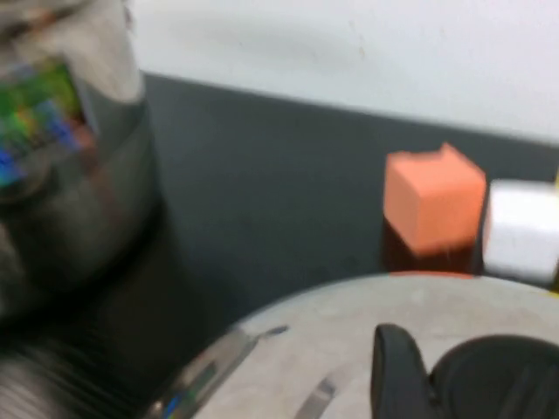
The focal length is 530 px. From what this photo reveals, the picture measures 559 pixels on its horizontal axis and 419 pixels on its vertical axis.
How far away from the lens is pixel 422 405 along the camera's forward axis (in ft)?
0.272

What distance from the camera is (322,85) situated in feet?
1.384

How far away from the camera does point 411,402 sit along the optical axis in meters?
0.083

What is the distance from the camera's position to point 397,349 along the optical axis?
101mm

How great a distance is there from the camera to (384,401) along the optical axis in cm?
8.4

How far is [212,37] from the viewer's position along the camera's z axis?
44.4cm
